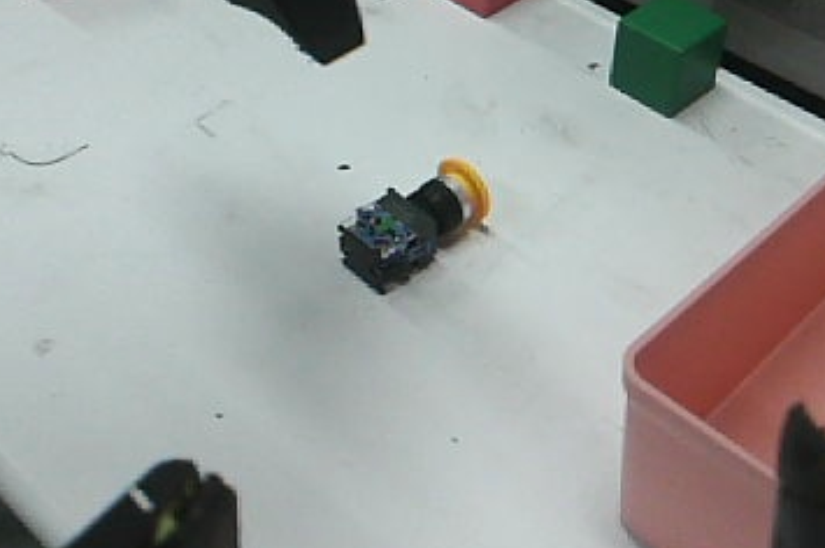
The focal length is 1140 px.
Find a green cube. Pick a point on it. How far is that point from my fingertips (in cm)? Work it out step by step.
Where the fingertips would meet: at (505, 535), depth ≈ 11.7 cm
Green cube: at (665, 52), depth ≈ 67.0 cm
Forward = object depth - fingertip depth = 67.0 - 11.7 = 55.3 cm
Right of the fingertips ≈ 10.8 cm
Down from the fingertips ≈ -13.1 cm
Straight-line distance = sqrt(forward^2 + right^2 + down^2) = sqrt(55.3^2 + 10.8^2 + (-13.1)^2) = 57.8 cm
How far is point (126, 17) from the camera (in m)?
0.743
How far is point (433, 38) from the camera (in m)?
0.746
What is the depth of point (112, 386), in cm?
52.7
